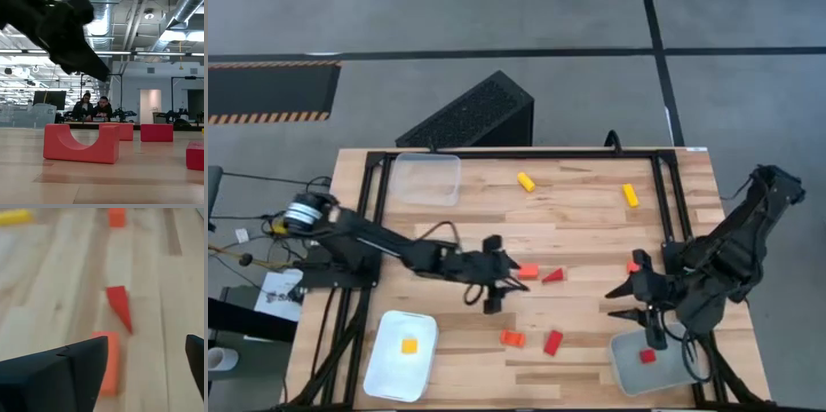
Next: depth of the wedge seen at (119, 306) minus depth of the spot at (196, 361). Measure in cm. Round it.
15
Next: depth of the spot at (1, 287) minus depth of the spot at (31, 347). Measure in cm. Round it.
7
Report the point-to-point distance between the wedge seen at (119, 306) and the spot at (80, 251). Measure in cm. Round it.
16
What's the z-distance of the spot at (64, 281) from the camera? Measure in cm. Round it.
31
The spot at (80, 251) nearer to the lens than the spot at (141, 272)?
No.
what is distance of the spot at (192, 242) to the camera
Measure in cm. Round it.
32
